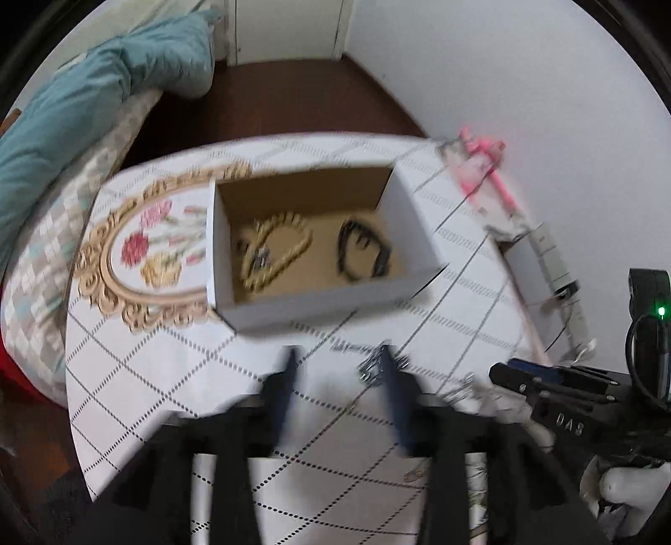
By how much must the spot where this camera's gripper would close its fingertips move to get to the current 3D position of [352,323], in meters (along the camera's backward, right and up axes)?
(-0.103, 0.014, 0.000)

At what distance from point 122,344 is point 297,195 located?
0.769ft

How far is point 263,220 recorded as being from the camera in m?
0.256

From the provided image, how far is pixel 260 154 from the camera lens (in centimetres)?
30.6

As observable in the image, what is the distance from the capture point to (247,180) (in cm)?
20.3

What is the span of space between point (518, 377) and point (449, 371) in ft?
0.276

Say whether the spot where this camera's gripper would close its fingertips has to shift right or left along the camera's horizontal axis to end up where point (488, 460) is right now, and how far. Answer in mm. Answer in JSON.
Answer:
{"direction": "right", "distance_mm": 52}

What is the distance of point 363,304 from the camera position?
228 mm

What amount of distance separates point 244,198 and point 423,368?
0.233 m

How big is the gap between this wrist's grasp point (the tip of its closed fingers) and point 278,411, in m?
0.053

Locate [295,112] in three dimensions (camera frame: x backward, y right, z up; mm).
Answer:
(-1061, -209, 859)

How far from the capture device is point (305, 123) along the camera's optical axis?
3.372 feet

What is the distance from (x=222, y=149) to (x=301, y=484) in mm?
406

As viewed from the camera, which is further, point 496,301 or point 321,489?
point 496,301

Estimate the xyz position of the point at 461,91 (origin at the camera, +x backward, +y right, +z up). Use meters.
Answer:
(-0.688, 0.473, 0.739)

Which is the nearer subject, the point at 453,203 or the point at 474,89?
the point at 453,203

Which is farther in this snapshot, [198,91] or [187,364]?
[198,91]

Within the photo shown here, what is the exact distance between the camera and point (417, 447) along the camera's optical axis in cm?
7.1

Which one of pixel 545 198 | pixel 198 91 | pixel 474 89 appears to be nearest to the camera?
pixel 545 198

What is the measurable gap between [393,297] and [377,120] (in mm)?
1249

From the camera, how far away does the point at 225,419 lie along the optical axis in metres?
0.071

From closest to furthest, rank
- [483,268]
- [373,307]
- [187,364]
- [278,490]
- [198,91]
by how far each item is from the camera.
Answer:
[278,490] < [187,364] < [373,307] < [483,268] < [198,91]

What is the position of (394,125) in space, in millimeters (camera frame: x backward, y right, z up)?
(-1133, 297, 829)

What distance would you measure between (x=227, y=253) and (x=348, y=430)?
0.189 m

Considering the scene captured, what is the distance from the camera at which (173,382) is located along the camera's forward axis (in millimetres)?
185

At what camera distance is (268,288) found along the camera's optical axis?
0.762 feet

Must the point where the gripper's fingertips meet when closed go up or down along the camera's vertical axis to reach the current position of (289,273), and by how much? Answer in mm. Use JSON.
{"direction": "up", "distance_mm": 46}
